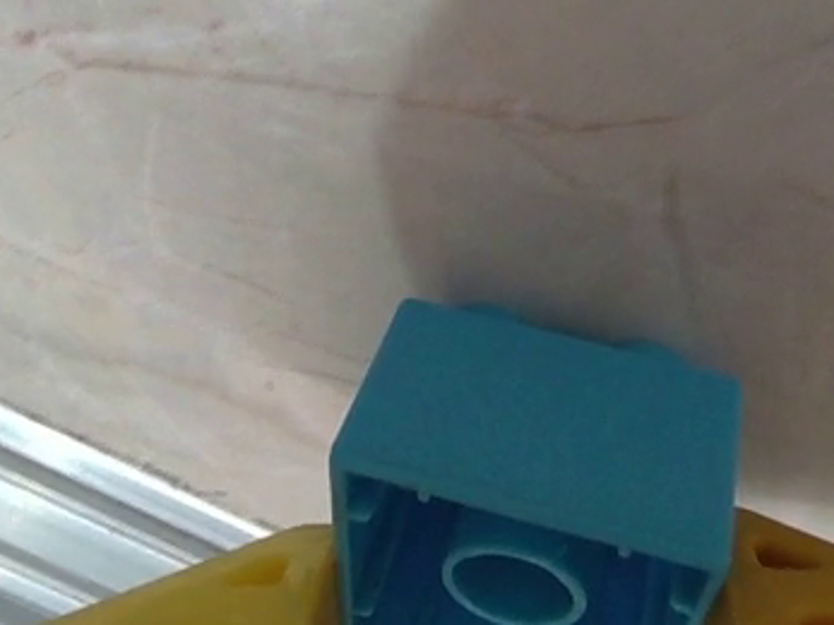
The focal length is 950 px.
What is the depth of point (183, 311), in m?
0.10
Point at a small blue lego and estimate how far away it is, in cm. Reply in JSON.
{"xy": [537, 477], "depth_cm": 7.6}
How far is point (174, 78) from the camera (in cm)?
8.4
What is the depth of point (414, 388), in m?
0.08
